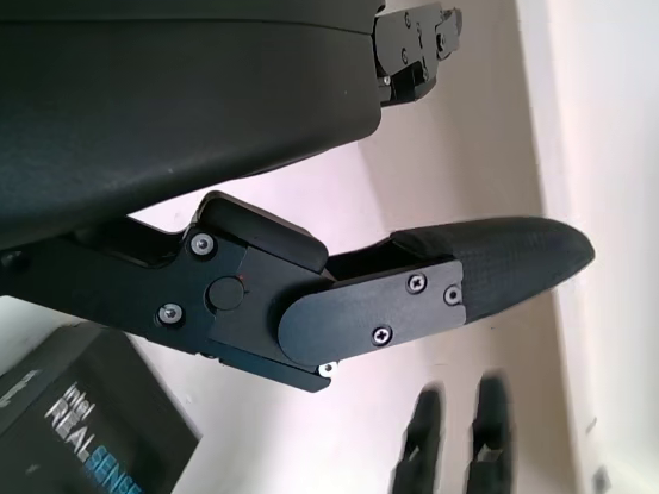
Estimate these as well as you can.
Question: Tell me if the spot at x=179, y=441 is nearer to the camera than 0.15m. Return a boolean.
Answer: False

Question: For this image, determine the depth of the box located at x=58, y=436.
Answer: Approx. 0.196m.

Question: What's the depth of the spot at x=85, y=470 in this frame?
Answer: Approx. 0.204m.

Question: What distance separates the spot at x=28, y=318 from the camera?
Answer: Approx. 0.229m.

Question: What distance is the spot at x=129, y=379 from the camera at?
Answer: Approx. 0.237m.

